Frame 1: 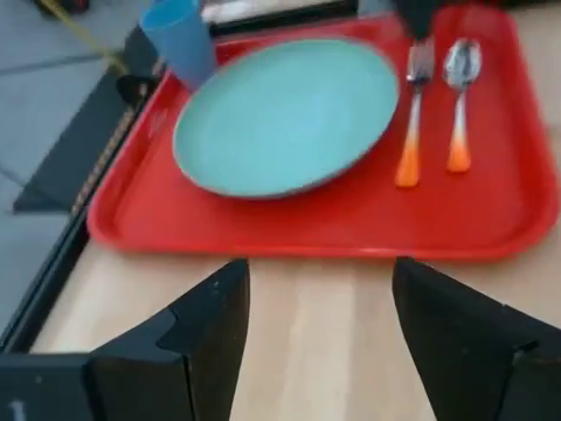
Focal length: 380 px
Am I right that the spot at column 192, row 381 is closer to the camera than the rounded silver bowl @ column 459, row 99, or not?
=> yes
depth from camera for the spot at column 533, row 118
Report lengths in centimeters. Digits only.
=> 32.1
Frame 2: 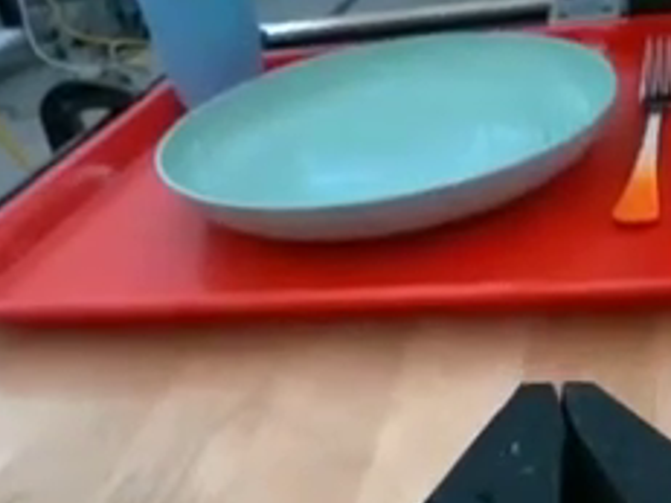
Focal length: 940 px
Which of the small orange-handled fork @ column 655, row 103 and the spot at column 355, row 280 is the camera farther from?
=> small orange-handled fork @ column 655, row 103
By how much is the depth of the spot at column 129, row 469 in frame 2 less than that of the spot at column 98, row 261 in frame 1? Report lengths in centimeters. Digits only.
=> 6.0
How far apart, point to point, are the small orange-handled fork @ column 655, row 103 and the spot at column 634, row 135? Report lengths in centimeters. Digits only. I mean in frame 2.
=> 3.5
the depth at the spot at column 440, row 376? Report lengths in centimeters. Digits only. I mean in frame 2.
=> 34.8
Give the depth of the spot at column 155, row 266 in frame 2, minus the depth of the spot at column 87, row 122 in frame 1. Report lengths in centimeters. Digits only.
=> -181.2
